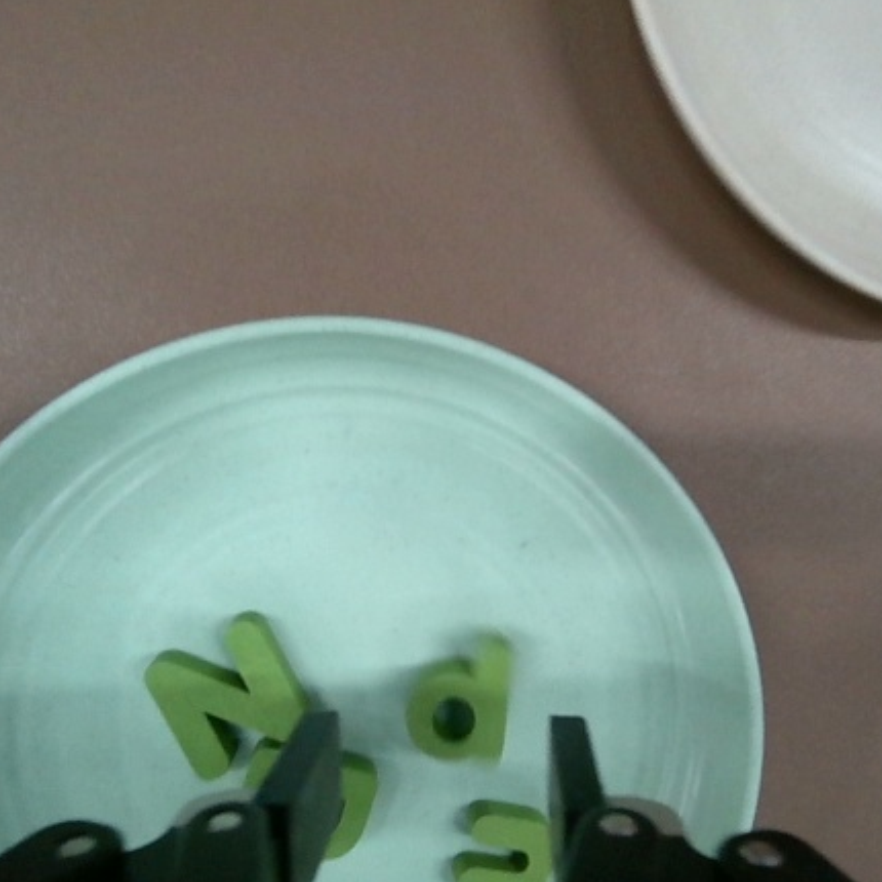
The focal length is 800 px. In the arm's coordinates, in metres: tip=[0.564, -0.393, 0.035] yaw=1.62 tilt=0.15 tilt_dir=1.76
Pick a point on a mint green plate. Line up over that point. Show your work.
Mint green plate: at (388, 487)
Going straight down, the gripper lands at: (432, 730)
Error right in the image ~ -0.008 m
Error up in the image ~ 0.058 m
Image right, in the arm's axes = (cos(yaw), sin(yaw)) = (cos(1.62), sin(1.62)) = (-0.049, 0.999)
Image up, in the arm's axes = (-sin(yaw), cos(yaw)) = (-0.999, -0.049)
Move = error right * image right + error up * image up = -0.008 * (-0.049, 0.999) + 0.058 * (-0.999, -0.049) = (-0.058, -0.011) m
New position = tip + move = (0.564, -0.393) + (-0.058, -0.011) = (0.506, -0.404) m
Distance to move = sqrt((-0.058)**2 + (-0.011)**2) = 0.059 m
Lined up to begin with (within 0.02 m)? 0.059 >= 0.02, so no
